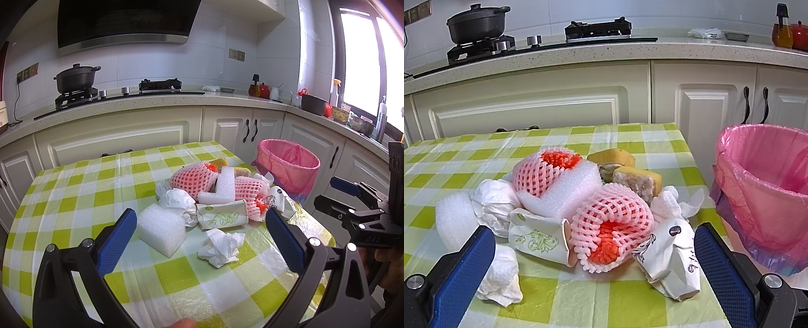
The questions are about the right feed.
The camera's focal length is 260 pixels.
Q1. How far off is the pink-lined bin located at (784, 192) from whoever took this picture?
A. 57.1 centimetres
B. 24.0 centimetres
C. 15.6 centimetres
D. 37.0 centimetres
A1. B

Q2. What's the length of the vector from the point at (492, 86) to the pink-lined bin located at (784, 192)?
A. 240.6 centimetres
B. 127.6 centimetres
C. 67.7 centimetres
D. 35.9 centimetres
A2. C

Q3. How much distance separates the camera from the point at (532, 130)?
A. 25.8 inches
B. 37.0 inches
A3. A

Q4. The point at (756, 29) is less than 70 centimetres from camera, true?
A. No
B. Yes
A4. A

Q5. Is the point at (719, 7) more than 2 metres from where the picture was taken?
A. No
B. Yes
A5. A

